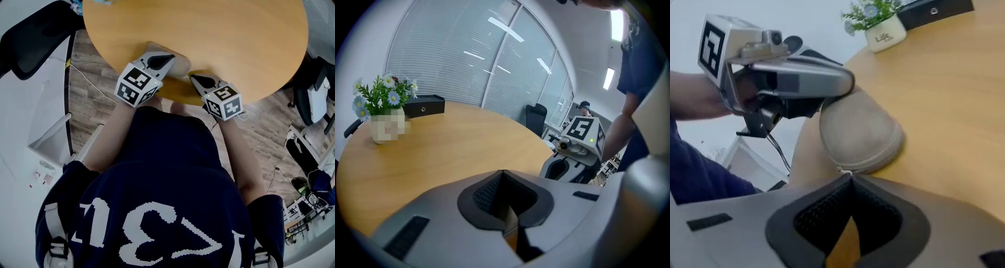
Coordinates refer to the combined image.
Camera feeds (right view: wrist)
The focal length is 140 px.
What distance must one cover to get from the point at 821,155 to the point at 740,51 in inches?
6.91

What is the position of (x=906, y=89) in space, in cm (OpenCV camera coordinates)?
(10.3, -6.4, 18.1)

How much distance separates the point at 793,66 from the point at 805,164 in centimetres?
15.8

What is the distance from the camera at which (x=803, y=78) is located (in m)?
0.121

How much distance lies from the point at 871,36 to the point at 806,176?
0.401 metres

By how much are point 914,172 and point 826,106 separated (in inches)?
4.48

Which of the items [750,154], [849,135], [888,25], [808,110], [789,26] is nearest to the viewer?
[849,135]

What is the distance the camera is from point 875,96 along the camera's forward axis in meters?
0.224

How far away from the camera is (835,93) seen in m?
0.133

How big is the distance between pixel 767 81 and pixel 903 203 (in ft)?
0.514

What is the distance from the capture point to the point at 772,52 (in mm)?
146

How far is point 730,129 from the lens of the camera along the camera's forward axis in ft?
3.906

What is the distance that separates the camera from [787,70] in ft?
0.385

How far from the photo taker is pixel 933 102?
0.136 metres

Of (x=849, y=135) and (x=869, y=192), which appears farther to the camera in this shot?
(x=849, y=135)

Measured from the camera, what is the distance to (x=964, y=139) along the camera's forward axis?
9.2 cm

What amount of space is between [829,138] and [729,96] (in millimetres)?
116

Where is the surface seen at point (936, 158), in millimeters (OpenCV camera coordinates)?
(84, 24, 103)

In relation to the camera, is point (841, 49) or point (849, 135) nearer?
point (849, 135)

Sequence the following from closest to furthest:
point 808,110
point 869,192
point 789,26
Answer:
point 869,192, point 808,110, point 789,26

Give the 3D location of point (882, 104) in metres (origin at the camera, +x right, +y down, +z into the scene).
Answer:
(0.069, -0.044, 0.197)

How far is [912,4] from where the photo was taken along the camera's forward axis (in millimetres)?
307
